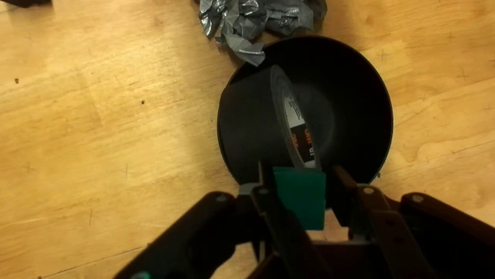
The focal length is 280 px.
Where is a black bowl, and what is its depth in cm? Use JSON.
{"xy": [344, 102], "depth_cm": 33.0}
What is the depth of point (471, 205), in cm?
36.0
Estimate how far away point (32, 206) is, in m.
0.334
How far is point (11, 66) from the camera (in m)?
0.324
